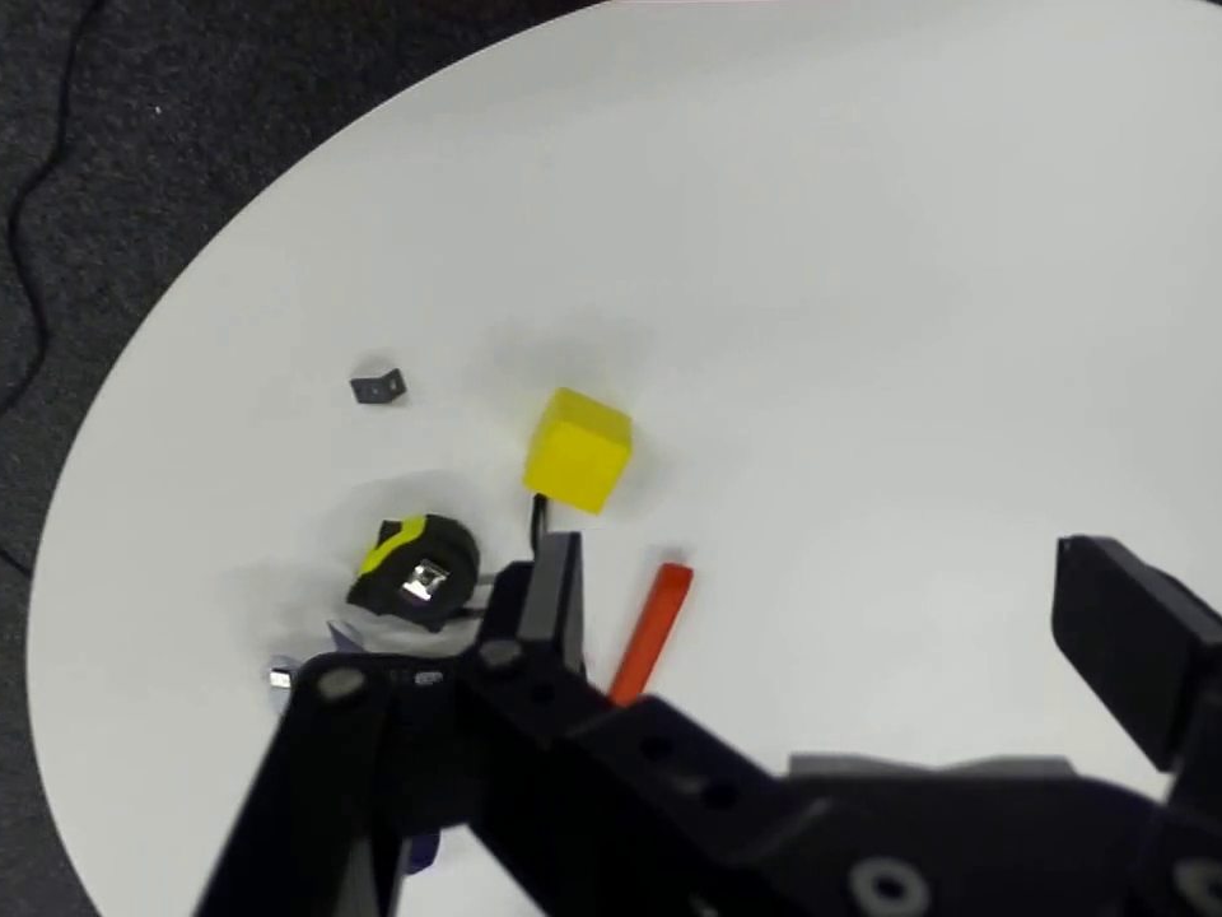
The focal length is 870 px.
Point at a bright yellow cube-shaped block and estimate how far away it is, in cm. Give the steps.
Location: (586, 431)
Endpoints: (557, 499), (600, 403)
Span in the image = √((600 − 557)² + (499 − 403)²) = 105 px
Real span ≈ 6.5 cm
Distance from the camera = focal length × real span / span in the image = 870 × 6.5 / 105 = 53.9 cm
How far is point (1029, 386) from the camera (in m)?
0.56
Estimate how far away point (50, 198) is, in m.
1.17
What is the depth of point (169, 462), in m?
0.55
